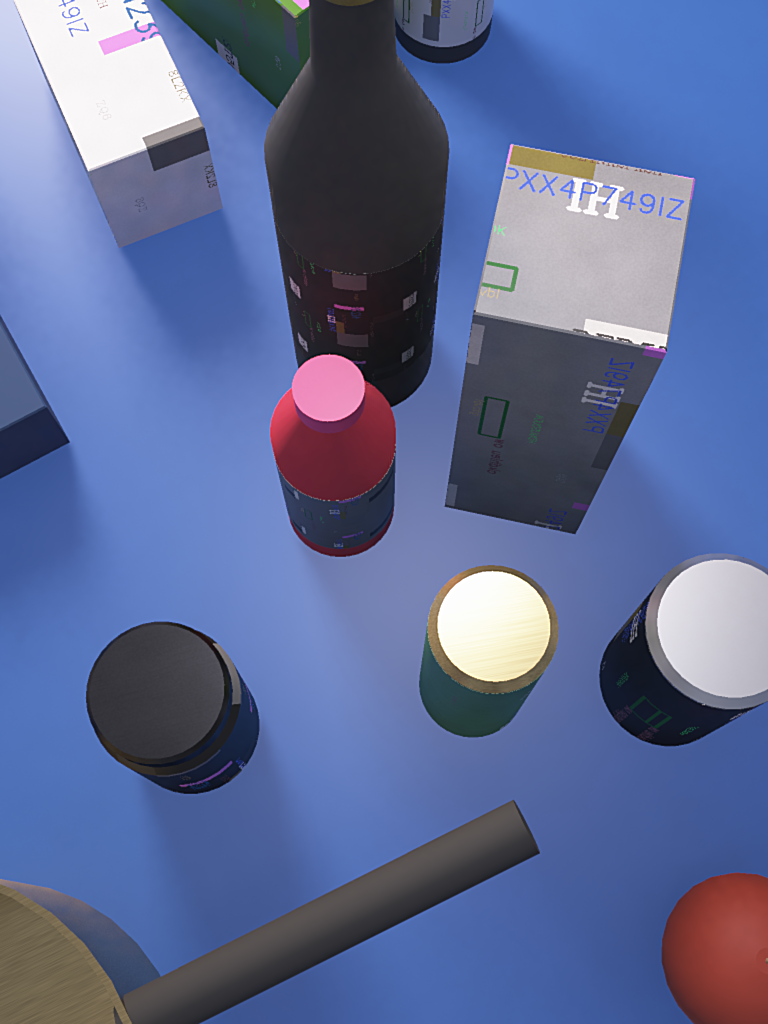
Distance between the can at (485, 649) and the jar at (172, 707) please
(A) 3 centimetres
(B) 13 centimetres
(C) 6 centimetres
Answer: B
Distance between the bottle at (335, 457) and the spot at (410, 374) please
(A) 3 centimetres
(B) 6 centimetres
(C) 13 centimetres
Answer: C
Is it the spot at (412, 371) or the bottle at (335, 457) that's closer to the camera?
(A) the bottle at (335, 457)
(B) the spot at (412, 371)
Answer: A
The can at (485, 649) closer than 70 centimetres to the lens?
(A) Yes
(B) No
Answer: A
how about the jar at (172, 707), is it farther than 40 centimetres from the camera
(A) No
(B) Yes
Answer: B
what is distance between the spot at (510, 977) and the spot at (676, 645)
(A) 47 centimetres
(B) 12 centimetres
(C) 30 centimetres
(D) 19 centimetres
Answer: D
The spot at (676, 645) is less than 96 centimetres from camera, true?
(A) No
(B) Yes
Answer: B
